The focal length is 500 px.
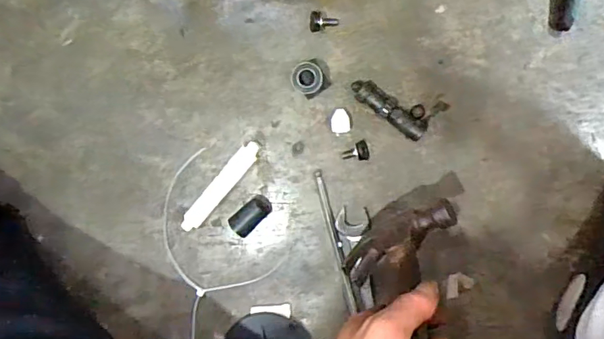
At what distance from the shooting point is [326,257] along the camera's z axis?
0.534 m

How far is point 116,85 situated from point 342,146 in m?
0.256

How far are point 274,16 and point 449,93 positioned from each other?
0.640ft

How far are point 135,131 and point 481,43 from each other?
37.3 cm

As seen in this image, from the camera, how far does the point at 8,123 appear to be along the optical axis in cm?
56.0

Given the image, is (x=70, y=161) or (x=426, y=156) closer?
(x=426, y=156)

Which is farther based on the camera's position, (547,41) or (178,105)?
(178,105)

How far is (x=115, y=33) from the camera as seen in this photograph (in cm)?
56.2

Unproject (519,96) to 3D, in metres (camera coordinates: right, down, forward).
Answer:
(0.217, -0.073, 0.503)

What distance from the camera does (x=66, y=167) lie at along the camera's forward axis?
57.9cm

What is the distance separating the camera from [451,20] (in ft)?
1.660

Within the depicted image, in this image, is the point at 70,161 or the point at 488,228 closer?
the point at 488,228

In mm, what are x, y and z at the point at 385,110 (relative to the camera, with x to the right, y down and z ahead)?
(83, -58, 500)

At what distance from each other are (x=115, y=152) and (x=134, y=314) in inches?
7.25

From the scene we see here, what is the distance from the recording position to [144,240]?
562mm

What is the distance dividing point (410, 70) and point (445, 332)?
27.5cm

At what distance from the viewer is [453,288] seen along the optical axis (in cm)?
52.2

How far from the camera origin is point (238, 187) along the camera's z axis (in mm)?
537

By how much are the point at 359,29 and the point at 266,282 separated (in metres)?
0.285

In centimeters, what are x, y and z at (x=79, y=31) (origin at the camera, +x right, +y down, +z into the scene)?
(-25.3, -15.7, 57.4)

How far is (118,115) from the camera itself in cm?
54.5
